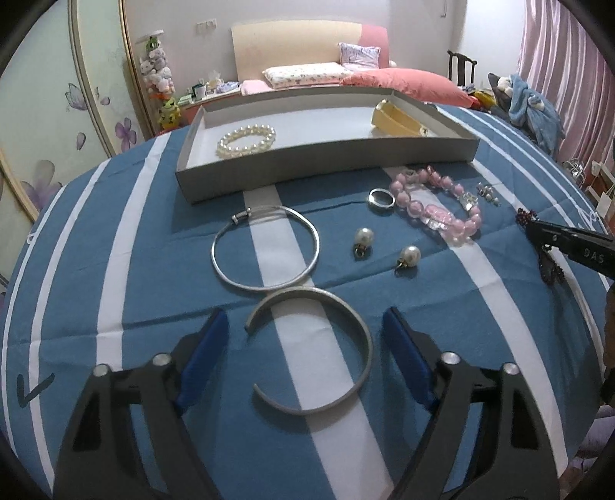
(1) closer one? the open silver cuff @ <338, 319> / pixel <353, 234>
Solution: The open silver cuff @ <338, 319>.
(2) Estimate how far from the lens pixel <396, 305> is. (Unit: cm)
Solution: 12.5 cm.
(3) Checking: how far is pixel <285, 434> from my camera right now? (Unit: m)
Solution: 0.086 m.
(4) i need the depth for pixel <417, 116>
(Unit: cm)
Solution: 29.7 cm.
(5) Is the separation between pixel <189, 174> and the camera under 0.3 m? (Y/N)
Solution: Y.
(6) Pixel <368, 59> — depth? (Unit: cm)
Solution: 158.3 cm.
